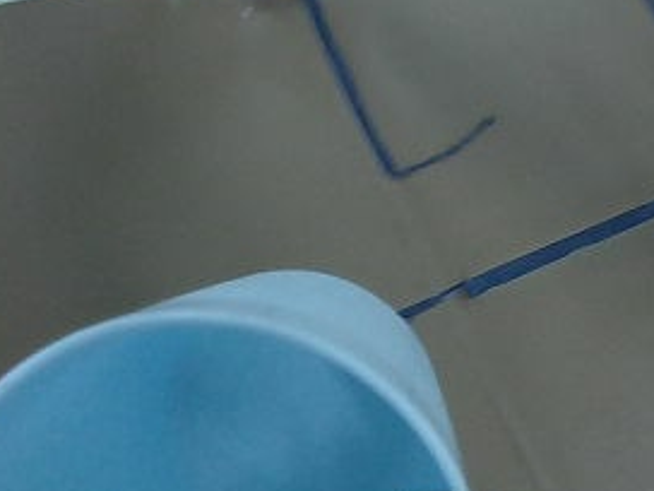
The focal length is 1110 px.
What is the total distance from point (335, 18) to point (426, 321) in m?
0.190

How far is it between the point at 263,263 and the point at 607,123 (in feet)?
0.808

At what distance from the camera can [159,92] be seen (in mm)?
596

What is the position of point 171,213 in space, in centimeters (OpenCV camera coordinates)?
(-7.8, -1.7, 57.1)

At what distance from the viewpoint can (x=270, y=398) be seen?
22.5 cm

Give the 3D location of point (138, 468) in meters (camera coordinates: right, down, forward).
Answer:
(-0.035, 0.041, 0.212)

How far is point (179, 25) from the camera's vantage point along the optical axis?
0.616m

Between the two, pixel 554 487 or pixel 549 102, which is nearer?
pixel 554 487

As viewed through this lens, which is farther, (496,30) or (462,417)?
(496,30)

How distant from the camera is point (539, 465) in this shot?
0.572 metres

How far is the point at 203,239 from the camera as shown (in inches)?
22.43

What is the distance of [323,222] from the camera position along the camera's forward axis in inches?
23.37

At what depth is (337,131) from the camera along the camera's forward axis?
619 millimetres

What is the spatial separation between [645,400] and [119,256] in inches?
11.45

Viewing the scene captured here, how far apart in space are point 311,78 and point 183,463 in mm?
431

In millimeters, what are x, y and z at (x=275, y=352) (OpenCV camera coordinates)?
(-10, 21, 222)

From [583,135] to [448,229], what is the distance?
12.0 cm

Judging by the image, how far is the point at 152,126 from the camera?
1.926 ft

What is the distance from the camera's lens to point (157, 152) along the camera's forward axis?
0.582 meters

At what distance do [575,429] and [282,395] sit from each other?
15.50 inches

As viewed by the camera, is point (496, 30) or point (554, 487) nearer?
point (554, 487)
